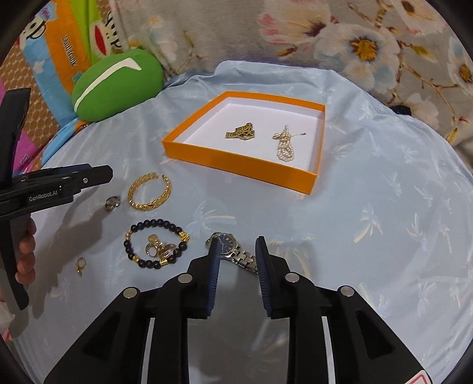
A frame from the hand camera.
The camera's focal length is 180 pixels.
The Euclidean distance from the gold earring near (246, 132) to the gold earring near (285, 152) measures 0.07 meters.
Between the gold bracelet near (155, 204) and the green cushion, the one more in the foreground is the gold bracelet.
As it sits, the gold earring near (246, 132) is 0.02 meters tall.
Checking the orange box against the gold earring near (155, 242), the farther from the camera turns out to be the orange box.
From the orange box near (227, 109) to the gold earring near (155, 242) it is 0.29 meters.
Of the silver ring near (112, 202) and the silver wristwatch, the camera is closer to the silver wristwatch.
